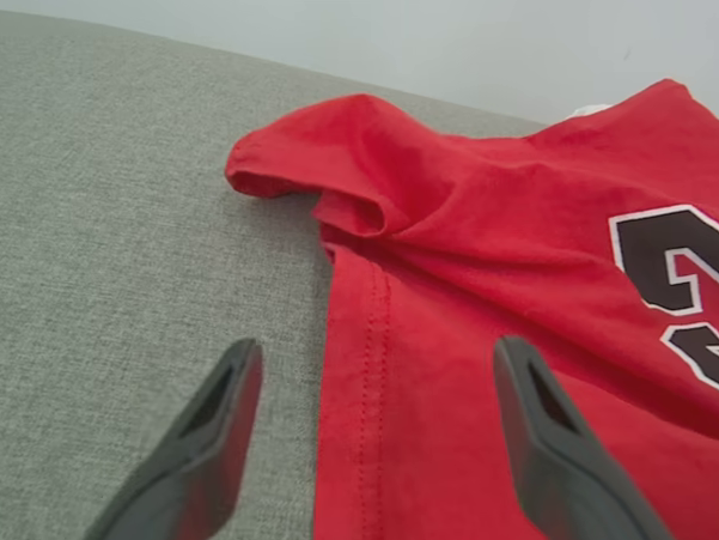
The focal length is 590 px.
**Question:** What is the true 3D distance from the garment near (683, 388) to the spot at (93, 138) in mm?
**Answer:** 245

**Question:** Out of the garment near (683, 388) and the spot at (644, 193), which is closer in?
**Answer:** garment near (683, 388)

**Question:** Tell me how much more distant the spot at (93, 138) is than the spot at (352, 256). (in mm)
**Answer:** 59

**Question:** I want to know how far the spot at (195, 278) is from the spot at (644, 193). (in mm)
**Answer:** 171

**Question:** Give me the range from the camera to the spot at (354, 508). (in mm)
**Answer:** 141

**Question:** Could you estimate how far the spot at (194, 259) is from the camera in mm?
**Answer:** 201

**Question:** Camera distance of the spot at (195, 278) in mm?
**Answer:** 193

**Question:** What distance separates the spot at (532, 275) from the camera in mm?
**Answer:** 205

